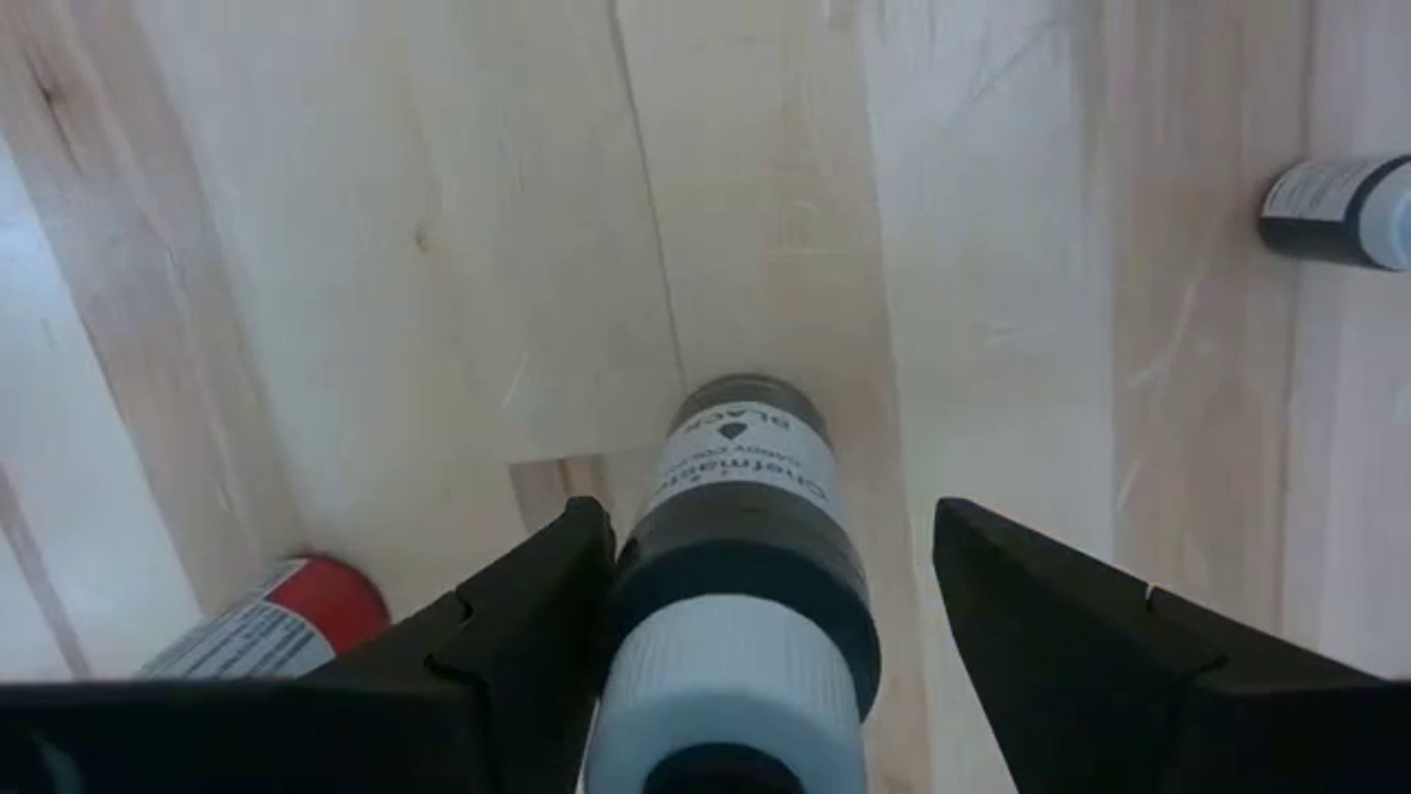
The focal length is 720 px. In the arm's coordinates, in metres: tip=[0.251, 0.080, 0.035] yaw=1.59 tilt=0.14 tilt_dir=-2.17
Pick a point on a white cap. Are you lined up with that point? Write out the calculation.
White cap: pixel (728, 676)
Going straight down, the gripper lands at: (777, 523)
Error right in the picture ≈ -0.004 m
Error up in the picture ≈ 0.008 m (measured in the arm's xy plane; from this camera angle, the point appears below the landing spot)
Picture right, in the arm's axes = (cos(yaw), sin(yaw)) = (cos(1.59), sin(1.59)) = (-0.019, 1.000)
Picture up, in the arm's axes = (-sin(yaw), cos(yaw)) = (-1.000, -0.019)
Move = error right * picture right + error up * picture up = -0.004 * (-0.019, 1.000) + 0.008 * (-1.000, -0.019) = (-0.008, -0.004) m
Target = tip + move = (0.251, 0.080) + (-0.008, -0.004) = (0.243, 0.076) m
Distance to move = sqrt((-0.008)^2 + (-0.004)^2) = 0.009 m
Lined up (within 0.02 m)? 0.009 < 0.02, so yes
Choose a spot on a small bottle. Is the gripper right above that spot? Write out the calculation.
Small bottle: pixel (1334, 219)
Going straight down, the gripper lands at: (777, 523)
Error right in the picture ≈ 0.089 m
Error up in the picture ≈ 0.045 m
Picture right, in the arm's axes = (cos(yaw), sin(yaw)) = (cos(1.59), sin(1.59)) = (-0.019, 1.000)
Picture up, in the arm's axes = (-sin(yaw), cos(yaw)) = (-1.000, -0.019)
Move = error right * picture right + error up * picture up = 0.089 * (-0.019, 1.000) + 0.045 * (-1.000, -0.019) = (-0.047, 0.088) m
Target = tip + move = (0.251, 0.080) + (-0.047, 0.088) = (0.204, 0.168) m
Distance to move = sqrt((-0.047)^2 + 0.088^2) = 0.100 m
Lined up (within 0.02 m)? 0.100 >= 0.02, so no
